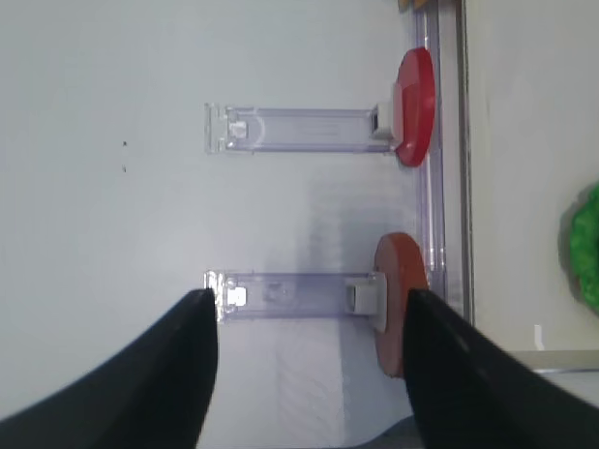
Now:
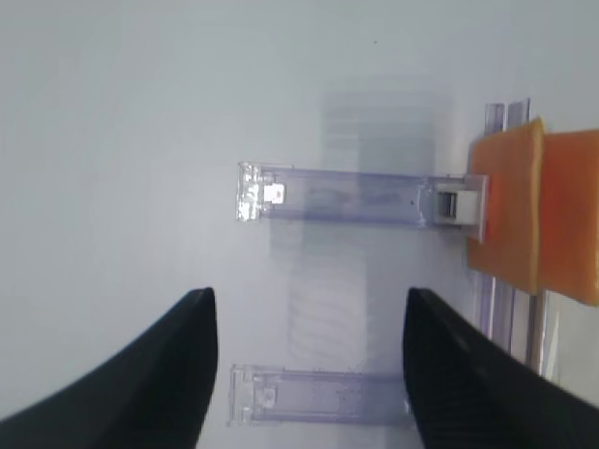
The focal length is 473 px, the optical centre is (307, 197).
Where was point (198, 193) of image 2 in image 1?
out of view
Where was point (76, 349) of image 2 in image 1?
[68, 95]
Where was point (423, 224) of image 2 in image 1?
out of view
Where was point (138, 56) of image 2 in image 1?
out of view
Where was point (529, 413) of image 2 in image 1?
on the gripper
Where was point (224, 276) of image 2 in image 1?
[197, 30]
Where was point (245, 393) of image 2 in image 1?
[220, 129]
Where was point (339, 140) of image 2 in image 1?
out of view
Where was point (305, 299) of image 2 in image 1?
[268, 48]
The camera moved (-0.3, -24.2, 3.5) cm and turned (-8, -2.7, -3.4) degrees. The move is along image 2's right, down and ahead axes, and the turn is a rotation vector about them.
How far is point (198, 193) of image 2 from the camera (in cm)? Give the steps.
Same point in image 1: out of view, so can't triangulate
Depth by eye: about 32.1 cm
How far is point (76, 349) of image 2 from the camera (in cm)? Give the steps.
Same point in image 1: (68, 95)
Lens distortion: small
With the camera's turn undone = (68, 95) rotated by (8, 2.7, 3.4) degrees = (94, 13)
Disparity in y = 13 - 349 = -336 px
Pixels from centre = 13 - 197 = -184 px
Depth = (focal length * move down - pixels from centre * move ahead) / disparity = (473 * (-24.2) - (-184) * 3.5) / (-336) = (-11446.6 - (-644)) / (-336) = -10802.6 / (-336) = 32.2 cm
